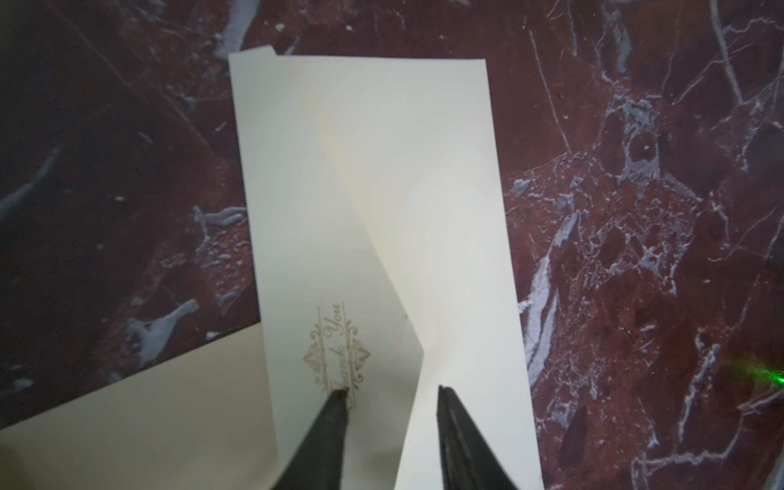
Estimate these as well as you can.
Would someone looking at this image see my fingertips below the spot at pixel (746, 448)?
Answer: No.
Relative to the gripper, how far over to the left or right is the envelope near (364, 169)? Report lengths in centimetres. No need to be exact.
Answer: Estimate: 1 centimeter left.
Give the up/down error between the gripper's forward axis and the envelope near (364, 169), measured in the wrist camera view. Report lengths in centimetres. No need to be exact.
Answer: Roughly 6 centimeters up.
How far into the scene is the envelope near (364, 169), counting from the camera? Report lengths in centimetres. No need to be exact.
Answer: 12 centimeters, roughly.
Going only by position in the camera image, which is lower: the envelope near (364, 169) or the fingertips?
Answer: In the camera image, the fingertips appear lower than the envelope near (364, 169).
